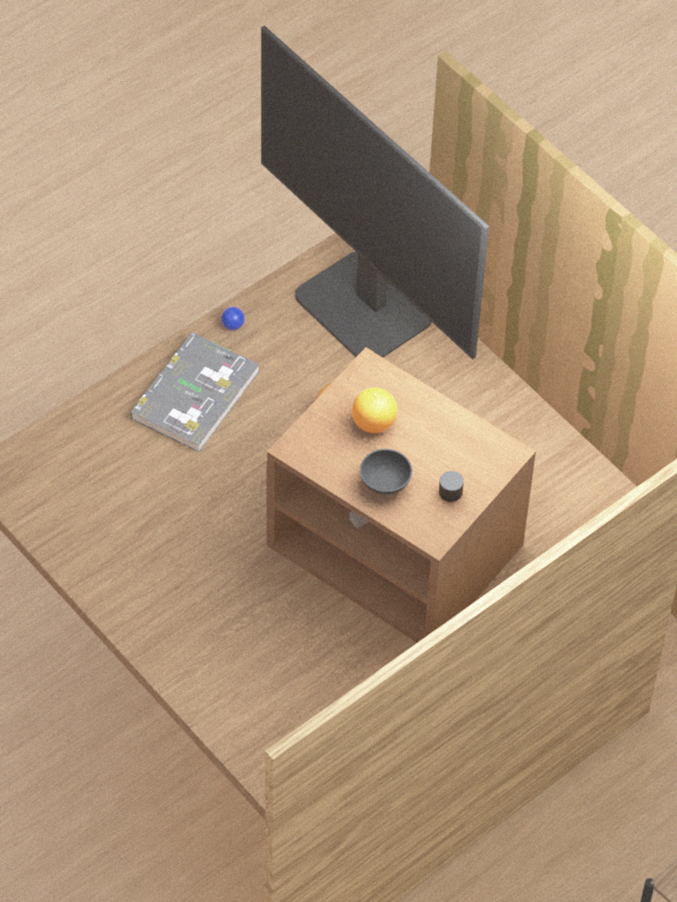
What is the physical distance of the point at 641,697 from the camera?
553.7 cm

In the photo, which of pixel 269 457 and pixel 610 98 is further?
pixel 610 98

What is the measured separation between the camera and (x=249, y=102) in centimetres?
650.6

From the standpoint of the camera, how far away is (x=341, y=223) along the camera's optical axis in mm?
5240

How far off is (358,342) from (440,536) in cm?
67.3

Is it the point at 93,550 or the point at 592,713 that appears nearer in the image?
the point at 93,550

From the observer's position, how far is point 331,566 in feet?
16.48

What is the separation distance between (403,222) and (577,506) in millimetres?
584

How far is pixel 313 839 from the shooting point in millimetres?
4898

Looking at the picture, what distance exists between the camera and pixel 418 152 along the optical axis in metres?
6.43

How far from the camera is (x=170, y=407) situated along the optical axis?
5.20 metres

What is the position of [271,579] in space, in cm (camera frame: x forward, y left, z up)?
(502.3, 11.6, -22.0)

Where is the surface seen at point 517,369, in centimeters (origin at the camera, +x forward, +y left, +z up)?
(572.3, -35.1, 15.9)

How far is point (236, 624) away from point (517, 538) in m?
0.50

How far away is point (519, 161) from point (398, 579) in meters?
0.88

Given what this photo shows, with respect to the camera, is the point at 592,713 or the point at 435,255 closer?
the point at 435,255

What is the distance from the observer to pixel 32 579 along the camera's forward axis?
5.77m
